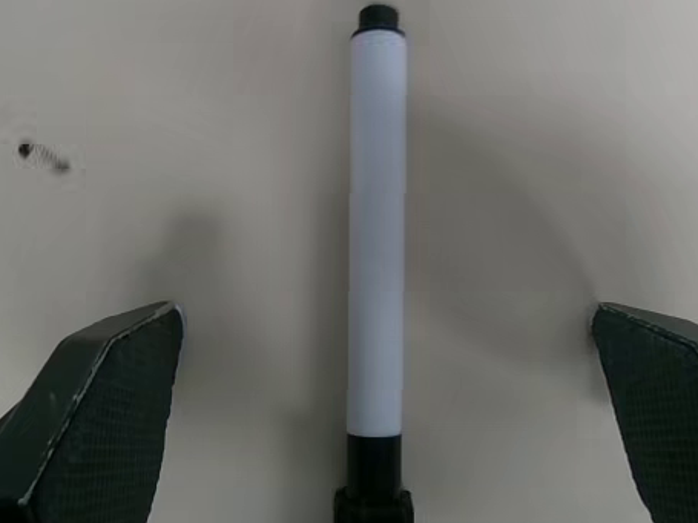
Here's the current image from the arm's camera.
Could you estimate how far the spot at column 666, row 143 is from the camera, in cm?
In this image, the depth of the spot at column 666, row 143 is roughly 10.6 centimetres.
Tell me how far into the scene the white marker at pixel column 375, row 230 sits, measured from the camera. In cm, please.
The distance between the lens and the white marker at pixel column 375, row 230 is 9.8 centimetres.
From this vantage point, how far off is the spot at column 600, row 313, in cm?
The spot at column 600, row 313 lies at roughly 9.3 centimetres from the camera.
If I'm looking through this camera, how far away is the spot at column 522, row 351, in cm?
Looking through the camera, the spot at column 522, row 351 is about 10.4 centimetres away.
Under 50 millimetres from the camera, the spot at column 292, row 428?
no
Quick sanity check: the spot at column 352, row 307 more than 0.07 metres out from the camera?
yes
